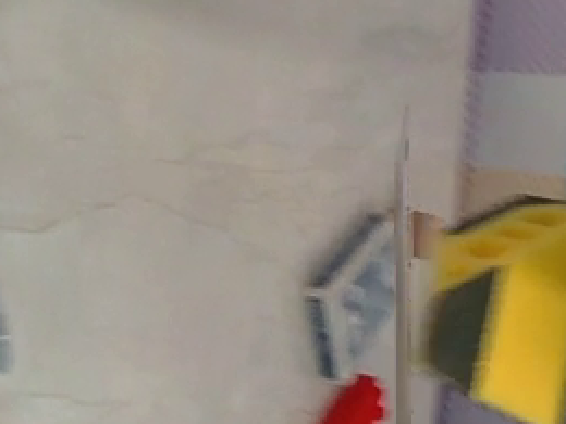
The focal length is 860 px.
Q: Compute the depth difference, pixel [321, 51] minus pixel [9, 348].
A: 163 millimetres.
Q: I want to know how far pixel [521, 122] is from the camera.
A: 748 millimetres.
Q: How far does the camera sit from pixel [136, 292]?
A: 356 millimetres.
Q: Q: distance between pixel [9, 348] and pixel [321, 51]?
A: 239 millimetres.
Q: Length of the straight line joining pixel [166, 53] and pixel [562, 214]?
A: 199 millimetres.
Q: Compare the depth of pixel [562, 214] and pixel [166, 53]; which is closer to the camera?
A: Pixel [562, 214].
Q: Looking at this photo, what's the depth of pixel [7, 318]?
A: 299 millimetres.
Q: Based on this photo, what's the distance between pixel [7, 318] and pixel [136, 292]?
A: 65 millimetres.
